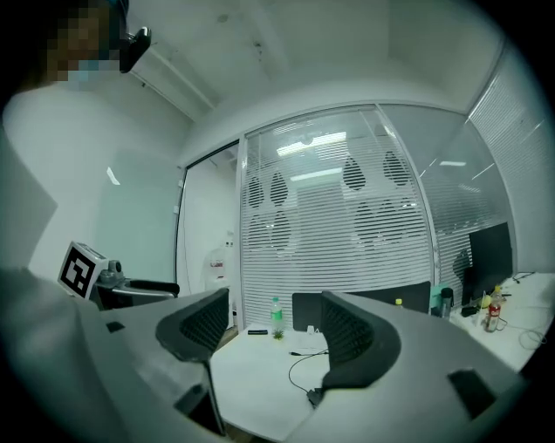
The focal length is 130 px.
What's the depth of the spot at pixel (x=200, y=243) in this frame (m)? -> 1.754 m
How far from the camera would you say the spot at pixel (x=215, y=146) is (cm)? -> 123.1 cm
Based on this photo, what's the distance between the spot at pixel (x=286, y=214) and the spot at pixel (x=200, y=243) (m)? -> 1.523 m
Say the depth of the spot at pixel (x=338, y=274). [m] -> 0.677 m
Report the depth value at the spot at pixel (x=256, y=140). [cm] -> 109.0 cm
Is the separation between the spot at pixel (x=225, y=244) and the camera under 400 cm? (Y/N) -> Y
